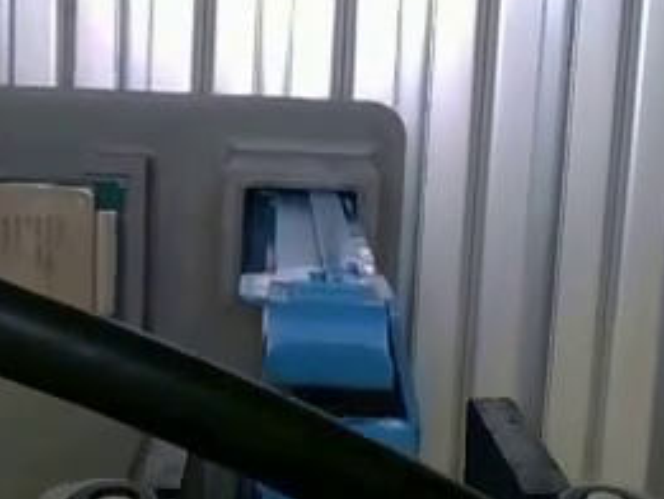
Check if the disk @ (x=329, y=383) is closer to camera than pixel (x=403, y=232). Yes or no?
yes
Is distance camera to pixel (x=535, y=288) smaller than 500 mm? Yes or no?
yes
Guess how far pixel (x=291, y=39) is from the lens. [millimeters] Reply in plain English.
Relative to the camera, pixel (x=291, y=39) sits at a depth of 281 mm.
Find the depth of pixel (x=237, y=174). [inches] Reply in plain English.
Looking through the camera, pixel (x=237, y=174) is about 9.6 in away.
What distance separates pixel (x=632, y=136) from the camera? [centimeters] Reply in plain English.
Pixel (x=632, y=136) lies at roughly 28.9 cm from the camera.
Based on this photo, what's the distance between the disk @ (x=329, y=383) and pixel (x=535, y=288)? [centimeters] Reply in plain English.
The distance of the disk @ (x=329, y=383) from pixel (x=535, y=288) is about 17.9 cm.
